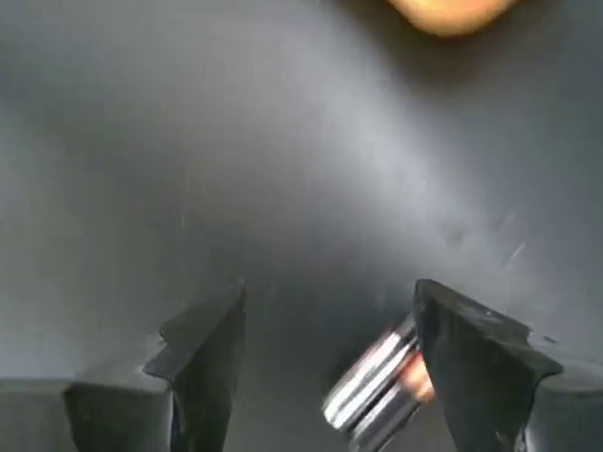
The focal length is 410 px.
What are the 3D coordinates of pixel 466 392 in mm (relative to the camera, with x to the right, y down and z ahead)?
(32, 33, 80)

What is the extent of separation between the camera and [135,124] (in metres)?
0.205

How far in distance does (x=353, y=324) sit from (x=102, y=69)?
0.183m

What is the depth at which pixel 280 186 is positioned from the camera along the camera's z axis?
188mm

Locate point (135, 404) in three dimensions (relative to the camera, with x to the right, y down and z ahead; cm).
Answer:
(-2.0, 2.1, 4.7)

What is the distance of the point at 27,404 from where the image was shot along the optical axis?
0.034 metres

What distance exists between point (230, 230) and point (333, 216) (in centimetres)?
4.8

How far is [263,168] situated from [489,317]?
130mm

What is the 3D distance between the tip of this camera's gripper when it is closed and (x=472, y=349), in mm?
41

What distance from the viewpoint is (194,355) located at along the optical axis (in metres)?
0.066

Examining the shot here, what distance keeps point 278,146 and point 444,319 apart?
0.125 meters

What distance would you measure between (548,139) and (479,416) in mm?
138

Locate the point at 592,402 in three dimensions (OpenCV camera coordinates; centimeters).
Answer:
(3.6, 2.2, 5.1)

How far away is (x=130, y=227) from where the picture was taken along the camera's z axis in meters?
0.198

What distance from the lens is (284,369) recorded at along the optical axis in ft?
0.579

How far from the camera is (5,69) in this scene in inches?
8.77

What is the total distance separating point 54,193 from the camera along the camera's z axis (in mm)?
207

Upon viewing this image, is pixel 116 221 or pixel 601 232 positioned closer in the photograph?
pixel 601 232

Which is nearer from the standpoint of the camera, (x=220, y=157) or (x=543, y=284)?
(x=543, y=284)

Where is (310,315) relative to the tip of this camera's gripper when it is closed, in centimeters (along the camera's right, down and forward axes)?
(-0.3, 2.0, 6.9)

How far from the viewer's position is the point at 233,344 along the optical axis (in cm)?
9.0

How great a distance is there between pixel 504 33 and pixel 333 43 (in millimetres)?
75

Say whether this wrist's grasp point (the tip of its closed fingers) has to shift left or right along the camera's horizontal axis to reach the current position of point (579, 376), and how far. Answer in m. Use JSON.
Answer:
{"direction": "right", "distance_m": 0.033}

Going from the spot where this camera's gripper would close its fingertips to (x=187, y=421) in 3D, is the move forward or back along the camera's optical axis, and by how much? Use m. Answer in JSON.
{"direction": "back", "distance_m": 0.046}
